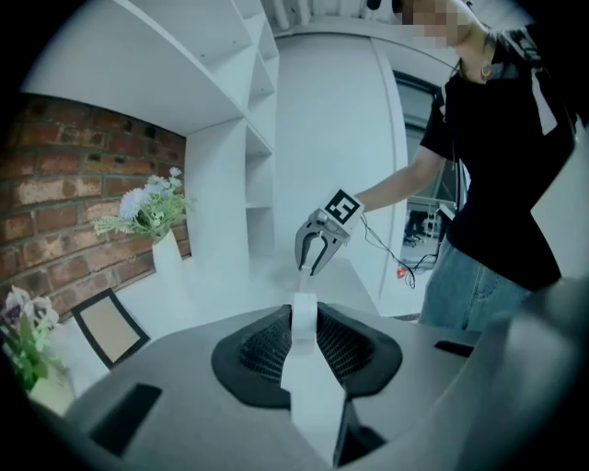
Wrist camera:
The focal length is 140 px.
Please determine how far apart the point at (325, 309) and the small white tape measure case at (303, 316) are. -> about 1.8 cm
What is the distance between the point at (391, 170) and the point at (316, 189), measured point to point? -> about 53.7 cm
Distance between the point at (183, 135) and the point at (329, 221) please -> about 54.1 cm
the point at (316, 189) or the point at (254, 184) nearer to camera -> the point at (254, 184)
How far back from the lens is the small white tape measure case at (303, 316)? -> about 9.8 cm
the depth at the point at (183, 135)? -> about 32.5 cm
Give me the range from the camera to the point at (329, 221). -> about 27.6 cm
